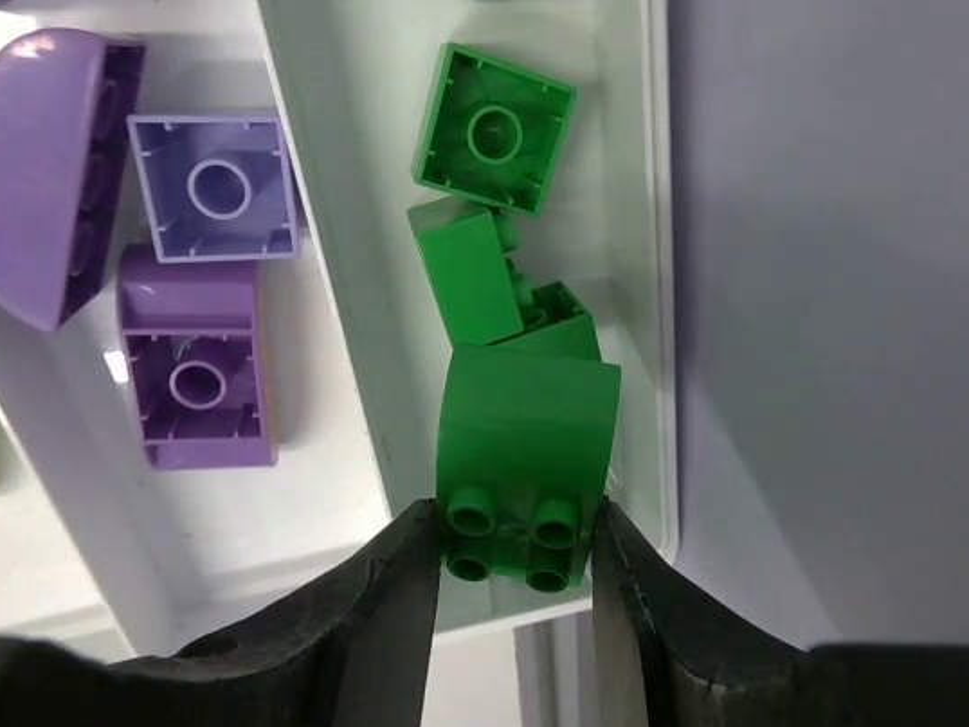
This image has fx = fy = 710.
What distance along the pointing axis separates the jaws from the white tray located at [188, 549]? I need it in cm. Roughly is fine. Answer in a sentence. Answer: In the pointing direction, the distance still to close between the jaws and the white tray located at [188, 549] is 3 cm.
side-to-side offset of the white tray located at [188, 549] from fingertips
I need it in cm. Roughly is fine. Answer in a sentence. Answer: Measured left/right from the fingertips, the white tray located at [188, 549] sits 11 cm left.
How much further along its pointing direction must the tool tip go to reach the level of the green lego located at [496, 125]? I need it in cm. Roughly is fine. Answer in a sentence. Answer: For the fingertips to be even with the green lego located at [496, 125], the arm must advance 8 cm.
